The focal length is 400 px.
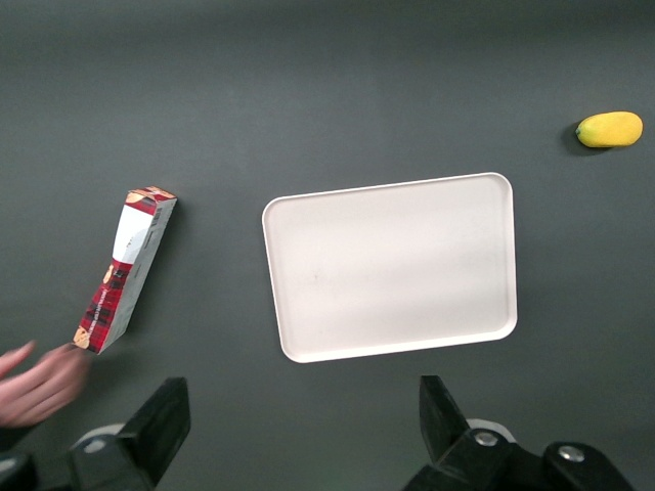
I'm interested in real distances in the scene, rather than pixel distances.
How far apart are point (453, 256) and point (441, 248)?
0.071 feet

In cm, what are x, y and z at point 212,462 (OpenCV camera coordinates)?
(-18.1, 32.5, 60.5)

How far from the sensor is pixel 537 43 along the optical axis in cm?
52.9

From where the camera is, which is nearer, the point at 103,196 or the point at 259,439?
the point at 103,196

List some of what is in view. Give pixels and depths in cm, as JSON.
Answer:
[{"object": "whole tray", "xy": [388, 266], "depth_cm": 55.9}, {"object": "red cookie box", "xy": [125, 268], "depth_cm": 47.3}]

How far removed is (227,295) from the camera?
1.851 feet

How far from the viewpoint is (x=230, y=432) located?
0.598m

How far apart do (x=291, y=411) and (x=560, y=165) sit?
52.7cm

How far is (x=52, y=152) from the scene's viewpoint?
0.526 meters

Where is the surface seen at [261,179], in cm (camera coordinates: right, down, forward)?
(-9.3, -9.7, 53.8)

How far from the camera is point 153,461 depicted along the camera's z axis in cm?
12.0

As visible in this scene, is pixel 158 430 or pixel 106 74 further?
pixel 106 74

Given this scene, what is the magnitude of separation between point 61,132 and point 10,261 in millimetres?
193

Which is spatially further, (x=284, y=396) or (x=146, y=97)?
(x=284, y=396)

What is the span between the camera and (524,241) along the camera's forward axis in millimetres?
562

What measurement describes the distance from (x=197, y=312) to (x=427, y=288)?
1.084 ft

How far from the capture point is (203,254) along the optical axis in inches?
21.75

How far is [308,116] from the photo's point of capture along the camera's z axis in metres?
0.529
